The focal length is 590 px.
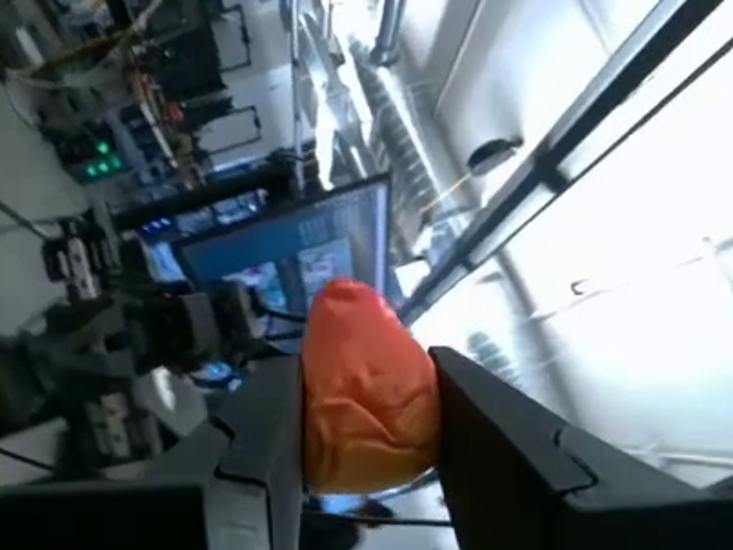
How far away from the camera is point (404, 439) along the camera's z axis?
92mm

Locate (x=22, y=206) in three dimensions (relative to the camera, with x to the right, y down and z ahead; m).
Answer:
(-2.248, -0.446, 3.637)

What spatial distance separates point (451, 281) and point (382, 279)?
238.7 cm

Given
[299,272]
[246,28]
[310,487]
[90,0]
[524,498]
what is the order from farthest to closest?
[246,28], [90,0], [299,272], [310,487], [524,498]

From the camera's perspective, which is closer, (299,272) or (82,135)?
(299,272)

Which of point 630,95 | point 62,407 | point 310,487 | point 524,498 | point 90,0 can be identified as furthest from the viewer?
point 90,0

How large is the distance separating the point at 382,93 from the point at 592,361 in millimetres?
2593

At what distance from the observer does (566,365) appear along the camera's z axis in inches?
162.63

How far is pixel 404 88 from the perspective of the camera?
15.455ft

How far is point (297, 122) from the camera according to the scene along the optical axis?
5.99 meters

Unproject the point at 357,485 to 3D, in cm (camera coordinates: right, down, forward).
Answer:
(-0.2, 3.3, 9.3)

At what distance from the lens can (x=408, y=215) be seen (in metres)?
4.89

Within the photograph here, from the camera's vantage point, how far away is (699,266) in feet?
9.02

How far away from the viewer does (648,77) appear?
4.939ft

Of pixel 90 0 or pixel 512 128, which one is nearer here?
pixel 512 128

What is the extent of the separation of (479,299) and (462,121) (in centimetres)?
130.8

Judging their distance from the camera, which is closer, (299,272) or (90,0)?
(299,272)

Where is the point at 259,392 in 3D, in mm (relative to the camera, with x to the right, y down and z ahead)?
(-16, 17, 84)

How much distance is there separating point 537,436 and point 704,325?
318.9 cm

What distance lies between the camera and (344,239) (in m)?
1.21

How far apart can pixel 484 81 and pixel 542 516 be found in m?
4.03

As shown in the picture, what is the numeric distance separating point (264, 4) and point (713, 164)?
424.8cm

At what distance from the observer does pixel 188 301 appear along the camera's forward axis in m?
0.48
